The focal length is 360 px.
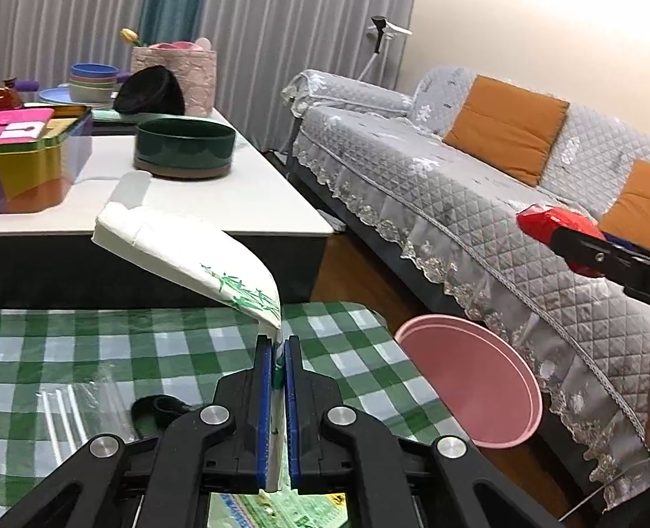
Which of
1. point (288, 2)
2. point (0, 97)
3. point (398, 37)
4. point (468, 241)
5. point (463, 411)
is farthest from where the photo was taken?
point (398, 37)

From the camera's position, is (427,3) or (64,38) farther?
(427,3)

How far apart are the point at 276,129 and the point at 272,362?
2.274m

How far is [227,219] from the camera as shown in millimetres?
351

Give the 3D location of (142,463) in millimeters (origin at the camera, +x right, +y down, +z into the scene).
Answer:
(-40, 46, 63)

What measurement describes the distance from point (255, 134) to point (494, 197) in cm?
172.6

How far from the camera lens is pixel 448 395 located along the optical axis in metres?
0.585

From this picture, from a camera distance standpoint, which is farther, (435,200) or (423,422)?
(435,200)

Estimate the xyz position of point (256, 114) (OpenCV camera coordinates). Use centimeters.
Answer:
(-41.5, -93.9, 206.5)

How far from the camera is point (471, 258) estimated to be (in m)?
0.819

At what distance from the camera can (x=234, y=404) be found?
0.084 meters

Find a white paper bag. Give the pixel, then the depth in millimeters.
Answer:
[187,256], 107 millimeters

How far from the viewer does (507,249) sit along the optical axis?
727 millimetres

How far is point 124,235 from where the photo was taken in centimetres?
9.5

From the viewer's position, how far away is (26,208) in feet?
0.834

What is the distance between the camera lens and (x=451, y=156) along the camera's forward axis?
1222 mm

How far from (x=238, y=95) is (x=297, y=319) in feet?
6.412

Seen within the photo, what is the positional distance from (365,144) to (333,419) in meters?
1.213
